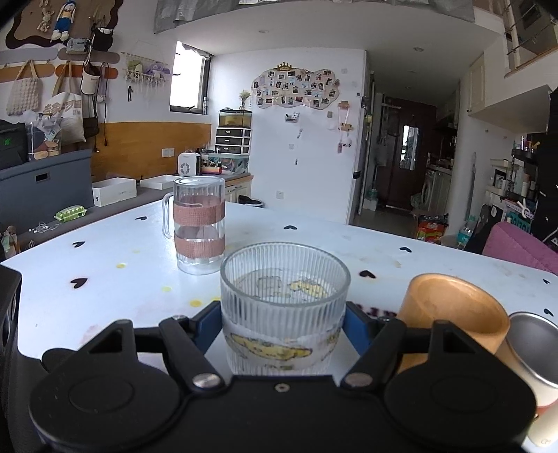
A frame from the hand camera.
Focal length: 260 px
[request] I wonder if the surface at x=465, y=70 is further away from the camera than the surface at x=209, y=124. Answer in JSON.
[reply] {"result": false}
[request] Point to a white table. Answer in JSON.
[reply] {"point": [105, 279]}
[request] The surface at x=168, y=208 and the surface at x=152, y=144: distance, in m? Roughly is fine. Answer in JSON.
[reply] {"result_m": 2.0}
